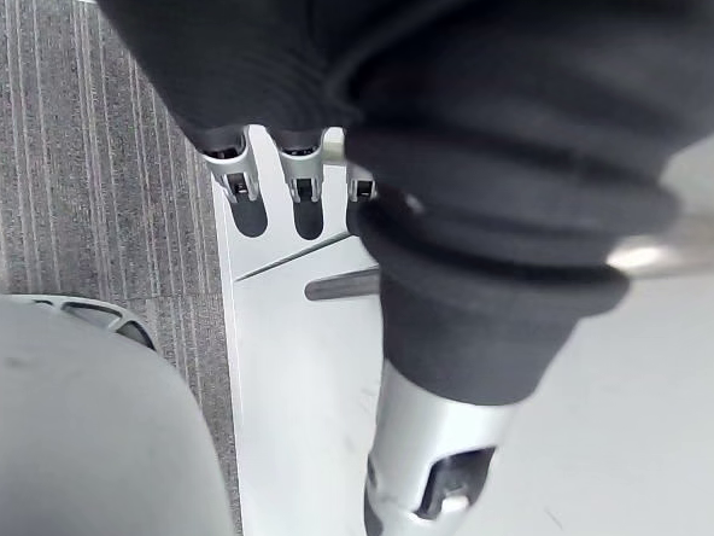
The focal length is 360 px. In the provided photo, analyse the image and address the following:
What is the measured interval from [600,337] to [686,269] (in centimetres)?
3.2

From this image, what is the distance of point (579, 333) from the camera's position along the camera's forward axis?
0.410 ft

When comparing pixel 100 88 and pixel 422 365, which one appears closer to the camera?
pixel 422 365

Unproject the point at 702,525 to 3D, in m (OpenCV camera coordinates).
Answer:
(0.098, 0.073, 0.097)

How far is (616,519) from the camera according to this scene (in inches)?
4.58

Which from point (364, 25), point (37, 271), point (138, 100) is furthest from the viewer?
point (138, 100)

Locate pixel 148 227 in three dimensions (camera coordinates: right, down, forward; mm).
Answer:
(-305, -60, 548)

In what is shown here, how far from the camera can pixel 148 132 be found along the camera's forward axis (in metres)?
0.55

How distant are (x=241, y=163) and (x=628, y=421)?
0.16m

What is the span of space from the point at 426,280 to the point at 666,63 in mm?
40

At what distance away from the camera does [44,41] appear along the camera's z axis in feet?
1.64

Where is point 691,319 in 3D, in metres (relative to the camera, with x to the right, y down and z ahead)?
(0.094, 0.014, 0.098)

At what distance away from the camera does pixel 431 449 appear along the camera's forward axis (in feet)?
0.22

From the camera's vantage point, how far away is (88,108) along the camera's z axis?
51.9cm

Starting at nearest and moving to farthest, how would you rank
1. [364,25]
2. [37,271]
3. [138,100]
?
[364,25] < [37,271] < [138,100]

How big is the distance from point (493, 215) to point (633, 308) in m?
0.09

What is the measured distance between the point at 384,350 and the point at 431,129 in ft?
0.13

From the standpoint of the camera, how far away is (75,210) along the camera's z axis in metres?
0.51

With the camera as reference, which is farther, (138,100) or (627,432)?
(138,100)

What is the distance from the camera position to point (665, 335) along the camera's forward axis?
10.4 centimetres

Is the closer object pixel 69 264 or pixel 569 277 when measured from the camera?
pixel 569 277

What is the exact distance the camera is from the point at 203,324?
1.906 ft

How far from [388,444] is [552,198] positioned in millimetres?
55
